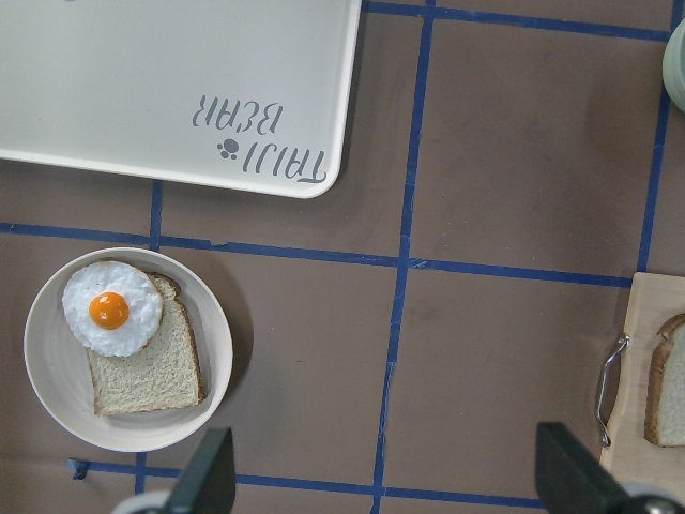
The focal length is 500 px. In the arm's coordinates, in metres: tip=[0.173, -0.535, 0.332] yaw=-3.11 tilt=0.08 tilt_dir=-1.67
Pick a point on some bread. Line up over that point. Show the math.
Bread: at (665, 417)
Spot straight below the gripper: (355, 303)
Offset right in the image ≈ 0.299 m
Offset up in the image ≈ -0.115 m
Image right, in the arm's axes = (cos(yaw), sin(yaw)) = (cos(-3.11), sin(-3.11)) = (-1.000, -0.032)
Image up, in the arm's axes = (-sin(yaw), cos(yaw)) = (0.032, -1.000)
Move = offset right · image right + offset up · image up = 0.299 · (-1.000, -0.032) + (-0.115) · (0.032, -1.000) = (-0.303, 0.105) m
Target = tip + move = (0.173, -0.535) + (-0.303, 0.105) = (-0.130, -0.430) m
Length of the move = √((-0.303)² + 0.105²) = 0.321 m
Lined up to begin with (within 0.02 m)? 0.321 ≥ 0.02, so no
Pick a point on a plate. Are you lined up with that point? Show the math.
Plate: at (56, 358)
Spot straight below the gripper: (355, 303)
Offset right in the image ≈ -0.292 m
Offset up in the image ≈ -0.046 m
Image right, in the arm's axes = (cos(yaw), sin(yaw)) = (cos(-3.11), sin(-3.11)) = (-1.000, -0.032)
Image up, in the arm's axes = (-sin(yaw), cos(yaw)) = (0.032, -1.000)
Move = offset right · image right + offset up · image up = -0.292 · (-1.000, -0.032) + (-0.046) · (0.032, -1.000) = (0.291, 0.055) m
Target = tip + move = (0.173, -0.535) + (0.291, 0.055) = (0.464, -0.480) m
Length of the move = √(0.291² + 0.055²) = 0.296 m
Lined up (within 0.02 m)? 0.296 ≥ 0.02, so no
